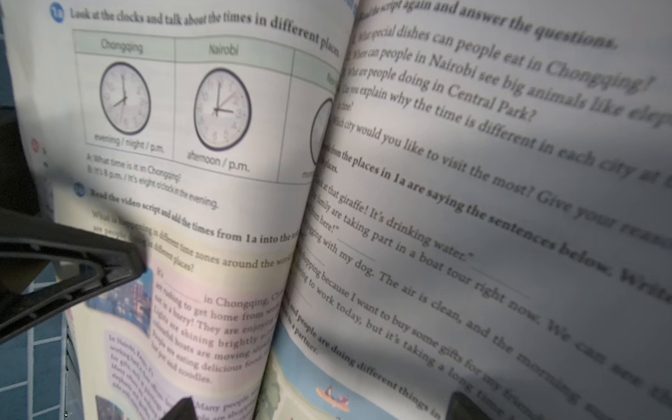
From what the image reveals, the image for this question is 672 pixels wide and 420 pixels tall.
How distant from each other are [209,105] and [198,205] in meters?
0.032

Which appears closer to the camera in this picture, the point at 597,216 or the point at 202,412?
the point at 597,216

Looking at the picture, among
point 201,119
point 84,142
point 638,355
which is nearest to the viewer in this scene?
point 638,355

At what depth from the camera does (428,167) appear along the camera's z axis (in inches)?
3.97

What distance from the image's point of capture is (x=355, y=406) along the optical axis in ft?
0.363

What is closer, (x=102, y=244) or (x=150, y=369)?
(x=102, y=244)

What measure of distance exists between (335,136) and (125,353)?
0.157m

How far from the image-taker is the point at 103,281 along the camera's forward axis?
0.121m

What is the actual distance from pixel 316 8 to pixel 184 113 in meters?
0.055

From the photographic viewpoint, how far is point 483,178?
93mm

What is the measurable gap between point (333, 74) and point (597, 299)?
0.097m

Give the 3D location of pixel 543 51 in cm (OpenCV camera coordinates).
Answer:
(5.5, -3.9, 8.7)

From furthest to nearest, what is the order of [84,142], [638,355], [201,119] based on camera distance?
[84,142] → [201,119] → [638,355]

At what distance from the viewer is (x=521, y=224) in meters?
0.087

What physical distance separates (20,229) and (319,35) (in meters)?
0.123

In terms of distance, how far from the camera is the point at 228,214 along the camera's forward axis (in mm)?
101

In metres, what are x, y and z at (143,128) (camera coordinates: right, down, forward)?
(-0.076, -0.029, 0.112)

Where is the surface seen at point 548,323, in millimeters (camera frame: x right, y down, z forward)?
(57, 29, 82)

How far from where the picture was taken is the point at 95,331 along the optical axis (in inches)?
6.30

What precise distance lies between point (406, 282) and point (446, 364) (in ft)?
0.088

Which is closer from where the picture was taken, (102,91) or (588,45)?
(588,45)

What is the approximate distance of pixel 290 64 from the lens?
95mm

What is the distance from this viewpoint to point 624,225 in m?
0.076
